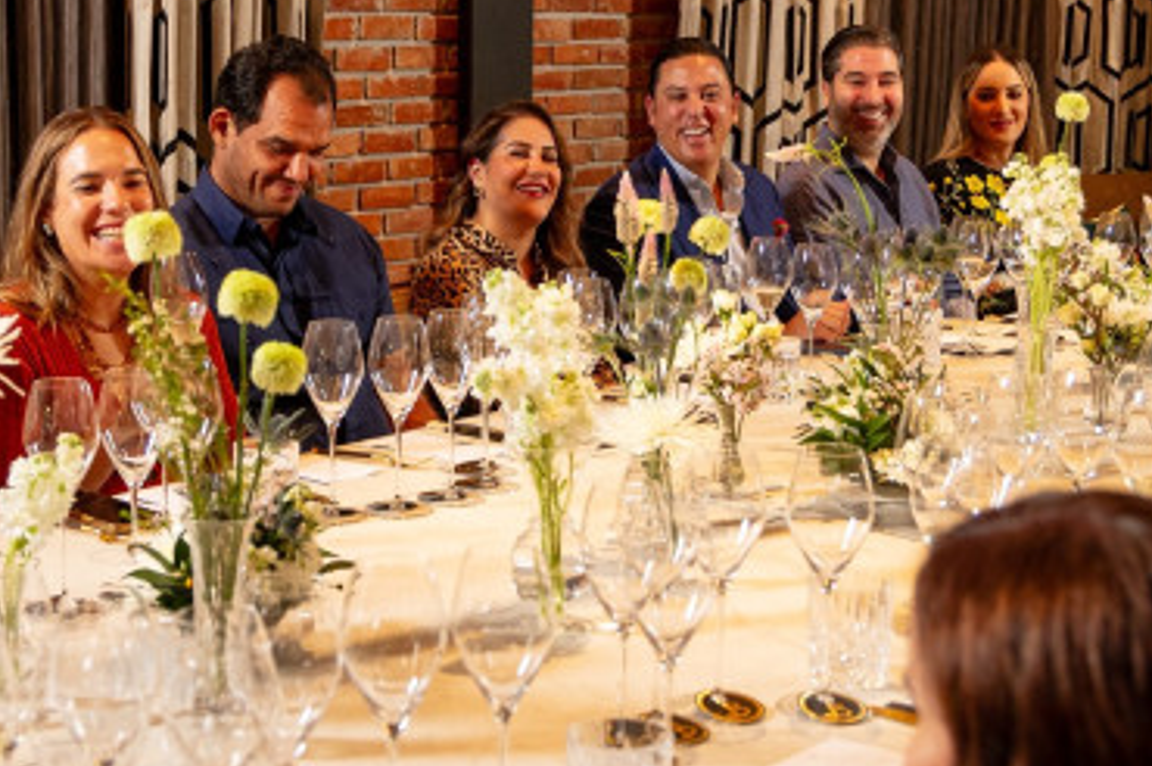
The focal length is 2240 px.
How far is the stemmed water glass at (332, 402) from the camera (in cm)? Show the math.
Edge pixels: (325, 318), (335, 481)
Physical size ~ 23.1 cm
Apparent size = sqrt((335 - 325)**2 + (481 - 318)**2) = 163 px
Distance from the camera = focal length * physical size / apparent size = 2240 * 23.1 / 163 = 317.4 cm
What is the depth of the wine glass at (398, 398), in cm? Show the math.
Edge pixels: (398, 314), (398, 505)
Physical size ~ 28.0 cm
Apparent size = 505 - 314 = 191 px
Distance from the camera = focal length * physical size / apparent size = 2240 * 28.0 / 191 = 328.4 cm
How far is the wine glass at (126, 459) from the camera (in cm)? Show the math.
Edge pixels: (117, 367), (132, 538)
Physical size ~ 21.7 cm
Apparent size = sqrt((132 - 117)**2 + (538 - 367)**2) = 172 px
Distance from the camera = focal length * physical size / apparent size = 2240 * 21.7 / 172 = 282.6 cm
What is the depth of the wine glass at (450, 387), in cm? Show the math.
Edge pixels: (443, 309), (453, 487)
Physical size ~ 26.7 cm
Apparent size = sqrt((453 - 443)**2 + (487 - 309)**2) = 178 px
Distance from the camera = focal length * physical size / apparent size = 2240 * 26.7 / 178 = 336.0 cm
